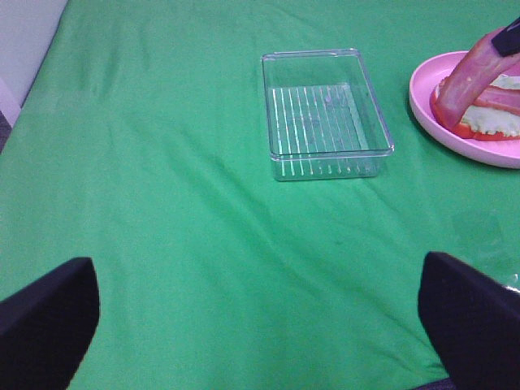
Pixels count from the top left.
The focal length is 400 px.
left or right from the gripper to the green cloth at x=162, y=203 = left
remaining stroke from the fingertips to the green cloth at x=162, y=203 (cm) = 30
